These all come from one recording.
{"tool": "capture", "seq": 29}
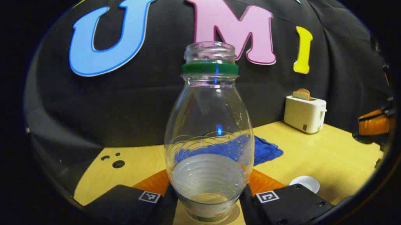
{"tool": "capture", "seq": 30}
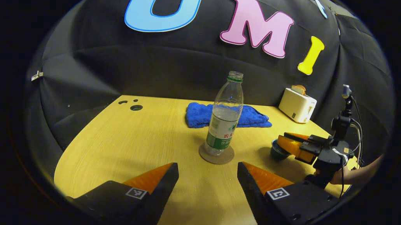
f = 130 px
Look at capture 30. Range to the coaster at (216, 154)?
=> The depth is 32.1 centimetres.
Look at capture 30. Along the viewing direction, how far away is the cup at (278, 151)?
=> It's roughly 29.3 centimetres from the lens.
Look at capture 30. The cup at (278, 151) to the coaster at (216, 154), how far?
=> Straight line: 18.2 centimetres.
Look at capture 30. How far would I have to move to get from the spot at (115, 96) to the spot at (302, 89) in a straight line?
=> I'd say 101.6 centimetres.
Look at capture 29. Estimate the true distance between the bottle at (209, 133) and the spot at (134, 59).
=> My estimate is 32.3 centimetres.
